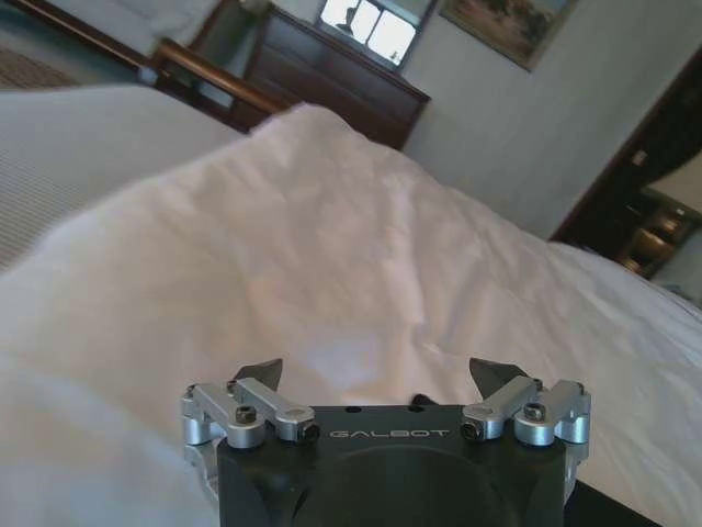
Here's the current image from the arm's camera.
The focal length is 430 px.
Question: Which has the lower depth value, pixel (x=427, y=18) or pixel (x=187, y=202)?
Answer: pixel (x=187, y=202)

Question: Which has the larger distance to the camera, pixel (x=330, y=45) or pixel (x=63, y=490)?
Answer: pixel (x=330, y=45)

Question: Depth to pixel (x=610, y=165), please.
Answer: approximately 3.34 m

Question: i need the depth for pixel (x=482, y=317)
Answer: approximately 0.53 m

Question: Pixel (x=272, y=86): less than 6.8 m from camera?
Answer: yes

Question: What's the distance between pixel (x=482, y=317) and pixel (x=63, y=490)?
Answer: approximately 0.46 m

